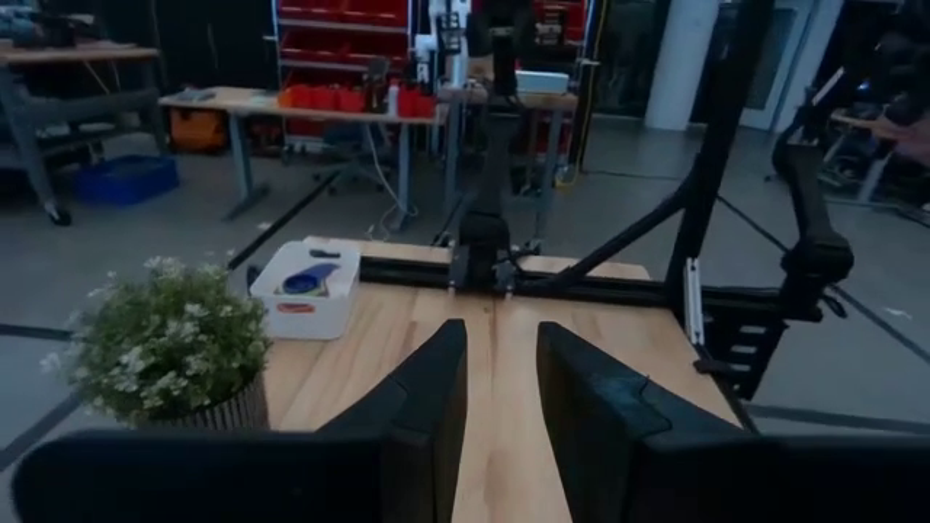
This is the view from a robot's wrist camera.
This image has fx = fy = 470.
Can I get the width of the white basket?
about 15.3 centimeters
What distance separates the white basket from the camera?
about 70.6 centimeters
